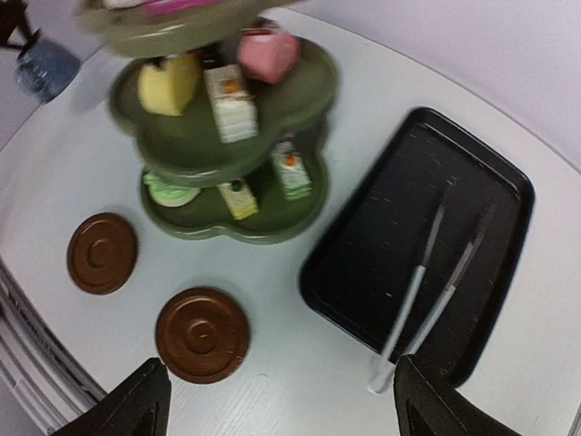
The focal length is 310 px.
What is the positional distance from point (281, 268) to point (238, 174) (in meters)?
0.151

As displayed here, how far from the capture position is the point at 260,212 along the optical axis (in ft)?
1.241

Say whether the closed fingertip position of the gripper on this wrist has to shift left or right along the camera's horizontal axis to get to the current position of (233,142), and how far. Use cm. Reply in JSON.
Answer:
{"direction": "left", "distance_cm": 4.2}

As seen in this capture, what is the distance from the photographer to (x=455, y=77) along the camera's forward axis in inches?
19.28

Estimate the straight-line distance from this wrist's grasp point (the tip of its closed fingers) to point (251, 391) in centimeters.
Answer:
25.6

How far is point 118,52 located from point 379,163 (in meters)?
0.325

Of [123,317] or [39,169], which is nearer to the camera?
[123,317]

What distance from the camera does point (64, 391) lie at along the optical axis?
0.934ft

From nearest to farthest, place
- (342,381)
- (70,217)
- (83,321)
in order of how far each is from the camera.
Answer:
(342,381), (83,321), (70,217)

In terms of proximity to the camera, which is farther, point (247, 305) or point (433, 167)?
point (433, 167)

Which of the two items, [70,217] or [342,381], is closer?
[342,381]

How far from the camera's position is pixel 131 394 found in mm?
71

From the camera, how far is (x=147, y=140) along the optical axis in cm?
25.5

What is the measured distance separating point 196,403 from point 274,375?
0.096 meters

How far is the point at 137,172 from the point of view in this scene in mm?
406

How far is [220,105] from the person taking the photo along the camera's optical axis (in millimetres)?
231

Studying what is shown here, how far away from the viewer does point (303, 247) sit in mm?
367

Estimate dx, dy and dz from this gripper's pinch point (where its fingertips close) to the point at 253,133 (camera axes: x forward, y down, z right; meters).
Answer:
(0.161, -0.123, -0.025)

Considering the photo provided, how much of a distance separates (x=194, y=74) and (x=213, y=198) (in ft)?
0.523

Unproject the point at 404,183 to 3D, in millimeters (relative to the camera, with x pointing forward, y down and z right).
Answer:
(398, -48, 162)

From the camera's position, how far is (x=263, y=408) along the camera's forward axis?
299mm

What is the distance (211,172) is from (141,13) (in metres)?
0.131

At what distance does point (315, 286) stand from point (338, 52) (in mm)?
406

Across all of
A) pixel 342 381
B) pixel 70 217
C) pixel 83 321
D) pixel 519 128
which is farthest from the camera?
pixel 519 128

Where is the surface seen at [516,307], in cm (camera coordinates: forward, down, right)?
(33.2, 12.1, 31.7)

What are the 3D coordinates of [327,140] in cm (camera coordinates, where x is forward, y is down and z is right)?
(42.2, -10.9, 6.0)

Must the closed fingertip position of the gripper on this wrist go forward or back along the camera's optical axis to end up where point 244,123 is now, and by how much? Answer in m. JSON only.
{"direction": "forward", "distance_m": 0.148}
